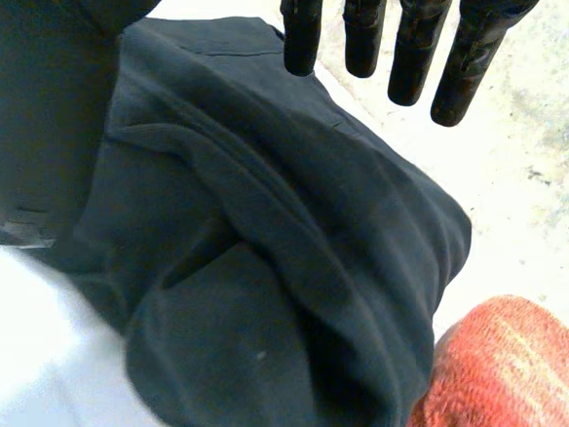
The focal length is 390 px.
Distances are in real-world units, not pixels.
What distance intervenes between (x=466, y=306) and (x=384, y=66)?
393 millimetres

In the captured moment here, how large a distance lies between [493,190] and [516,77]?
15.1cm

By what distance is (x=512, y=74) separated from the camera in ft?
1.619

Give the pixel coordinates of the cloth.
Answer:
(272,249)

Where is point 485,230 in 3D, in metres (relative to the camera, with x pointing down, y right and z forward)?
(0.024, 0.287, 0.543)

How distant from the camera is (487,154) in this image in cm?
52.6

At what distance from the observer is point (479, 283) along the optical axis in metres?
0.408

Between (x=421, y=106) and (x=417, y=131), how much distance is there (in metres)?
0.036

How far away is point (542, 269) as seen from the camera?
0.511 m

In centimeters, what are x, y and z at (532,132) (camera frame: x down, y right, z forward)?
(-10.6, 32.3, 49.1)

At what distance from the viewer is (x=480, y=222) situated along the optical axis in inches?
21.44

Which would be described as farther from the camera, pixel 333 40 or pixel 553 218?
pixel 333 40

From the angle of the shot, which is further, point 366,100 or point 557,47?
point 366,100

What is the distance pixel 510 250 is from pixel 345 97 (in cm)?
32.8

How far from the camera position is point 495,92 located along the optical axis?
0.508 meters

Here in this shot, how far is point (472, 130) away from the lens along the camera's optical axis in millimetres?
532

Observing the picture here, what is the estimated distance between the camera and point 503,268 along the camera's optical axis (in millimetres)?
511
